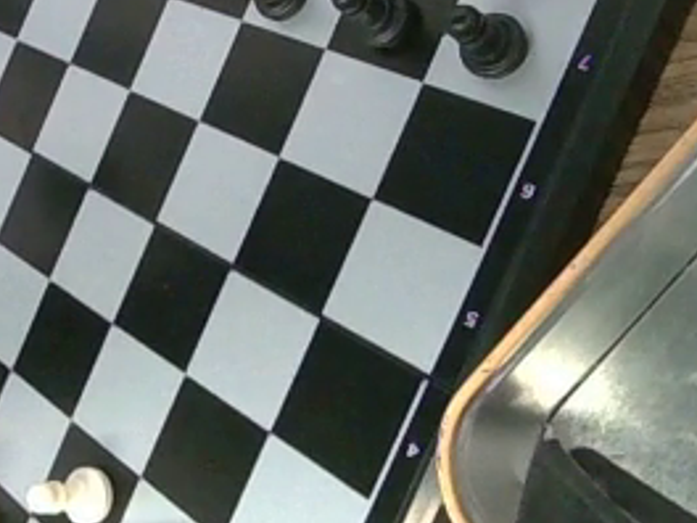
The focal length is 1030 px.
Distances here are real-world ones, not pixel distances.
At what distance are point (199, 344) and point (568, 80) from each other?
0.12m

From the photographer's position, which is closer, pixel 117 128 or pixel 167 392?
pixel 167 392

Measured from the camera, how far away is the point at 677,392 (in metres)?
0.23

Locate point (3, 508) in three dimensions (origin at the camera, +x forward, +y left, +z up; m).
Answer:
(0.312, 0.105, -0.076)

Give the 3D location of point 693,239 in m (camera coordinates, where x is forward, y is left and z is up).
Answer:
(0.225, -0.069, 0.005)

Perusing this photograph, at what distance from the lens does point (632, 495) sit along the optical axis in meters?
0.09

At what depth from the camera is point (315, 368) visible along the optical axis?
26.5 cm

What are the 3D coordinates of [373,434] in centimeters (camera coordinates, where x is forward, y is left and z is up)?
(25.5, -0.5, -4.0)

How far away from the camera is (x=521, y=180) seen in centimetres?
24.5

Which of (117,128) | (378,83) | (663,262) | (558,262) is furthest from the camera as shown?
(117,128)

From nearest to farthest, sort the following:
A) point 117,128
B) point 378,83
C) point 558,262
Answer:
point 558,262 < point 378,83 < point 117,128

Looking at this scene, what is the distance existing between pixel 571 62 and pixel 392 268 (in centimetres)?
6.4

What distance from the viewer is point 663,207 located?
0.20 m

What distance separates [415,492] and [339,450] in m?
0.02

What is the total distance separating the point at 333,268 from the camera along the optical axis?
0.873 ft

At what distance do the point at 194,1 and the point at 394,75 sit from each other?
76 millimetres

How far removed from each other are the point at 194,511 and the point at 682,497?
0.389ft

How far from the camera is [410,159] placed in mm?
260

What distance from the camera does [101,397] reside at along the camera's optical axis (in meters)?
0.30

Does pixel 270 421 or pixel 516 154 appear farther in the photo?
pixel 270 421

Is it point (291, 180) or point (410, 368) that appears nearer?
point (410, 368)

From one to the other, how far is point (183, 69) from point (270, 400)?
10.1cm

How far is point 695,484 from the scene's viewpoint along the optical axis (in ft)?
0.76
